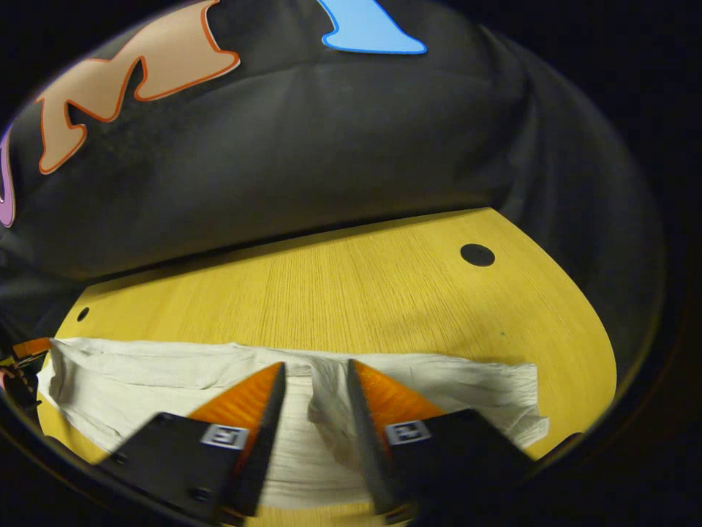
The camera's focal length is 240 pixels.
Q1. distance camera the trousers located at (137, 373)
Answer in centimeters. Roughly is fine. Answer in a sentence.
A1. From the viewpoint of this photo, the trousers located at (137, 373) is 18 cm away.

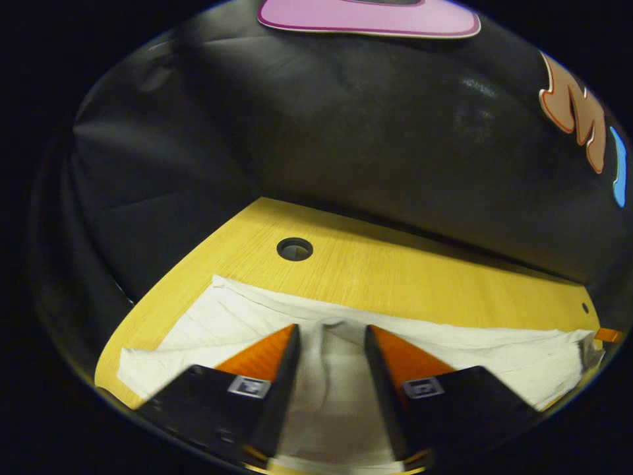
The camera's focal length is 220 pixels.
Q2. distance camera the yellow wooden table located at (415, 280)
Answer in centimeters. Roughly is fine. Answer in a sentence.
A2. From the viewpoint of this photo, the yellow wooden table located at (415, 280) is 29 cm away.

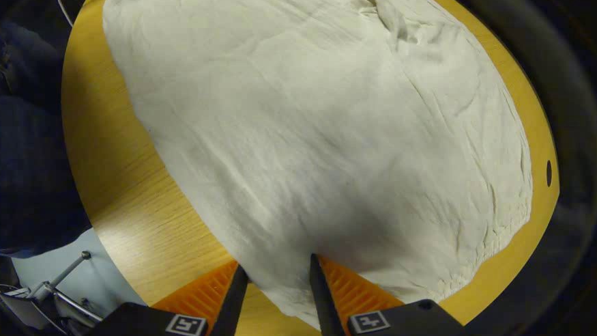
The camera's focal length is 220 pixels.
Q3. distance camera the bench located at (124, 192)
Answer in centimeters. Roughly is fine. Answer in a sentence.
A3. From the viewpoint of this photo, the bench located at (124, 192) is 15 cm away.

